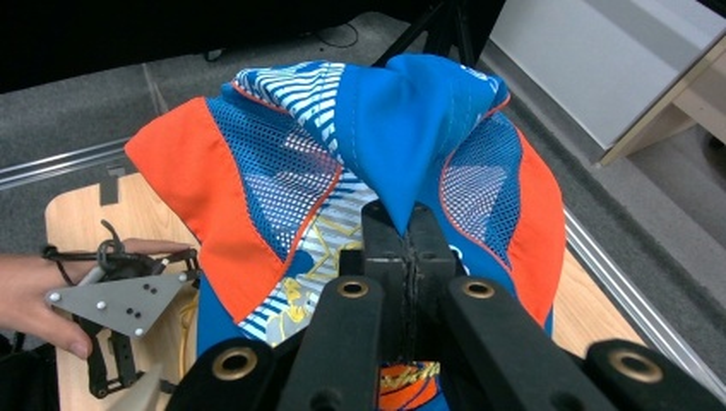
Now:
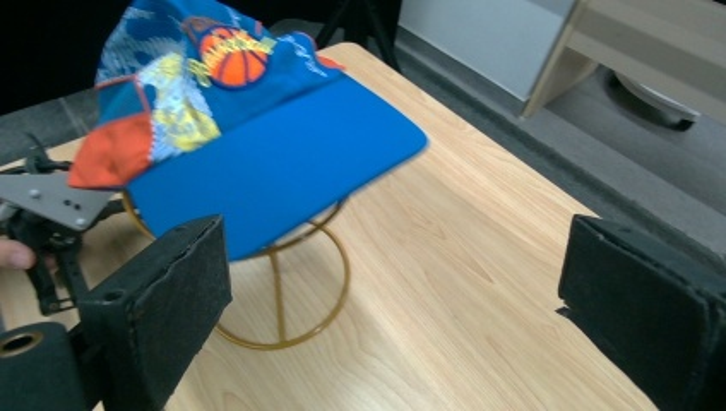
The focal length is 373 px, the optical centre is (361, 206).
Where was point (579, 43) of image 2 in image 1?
[688, 103]
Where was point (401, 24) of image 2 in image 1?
[491, 38]
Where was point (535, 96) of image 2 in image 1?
[619, 146]
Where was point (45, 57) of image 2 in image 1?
[135, 24]
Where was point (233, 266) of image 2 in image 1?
hidden
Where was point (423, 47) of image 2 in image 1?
[508, 65]
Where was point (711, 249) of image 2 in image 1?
out of view
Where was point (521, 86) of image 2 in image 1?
[607, 133]
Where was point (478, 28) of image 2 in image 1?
[574, 60]
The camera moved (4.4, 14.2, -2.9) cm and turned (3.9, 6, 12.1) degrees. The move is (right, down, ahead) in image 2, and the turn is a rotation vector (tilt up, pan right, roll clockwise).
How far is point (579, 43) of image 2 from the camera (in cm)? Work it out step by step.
In image 1: (688, 103)
Lens distortion: small
Corrected for the turn = (688, 103) rotated by (-3.9, -6, -12.1) degrees = (596, 81)
Disparity in y = 81 - 43 = 38 px
Pixels from centre = 81 - 206 = -125 px
Depth = (focal length * move down - pixels from centre * move ahead) / disparity = (373 * 14.2 - (-125) * (-2.9)) / 38 = (5296.6 - 362.5) / 38 = 4934.1 / 38 = 129.8 cm
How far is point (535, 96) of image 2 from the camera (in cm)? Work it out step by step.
In image 1: (619, 146)
Lens distortion: small
Corrected for the turn = (619, 146) rotated by (-3.9, -6, -12.1) degrees = (548, 130)
Disparity in y = 130 - 96 = 34 px
Pixels from centre = 130 - 206 = -76 px
Depth = (focal length * move down - pixels from centre * move ahead) / disparity = (373 * 14.2 - (-76) * (-2.9)) / 34 = (5296.6 - 220.4) / 34 = 5076.2 / 34 = 149.3 cm
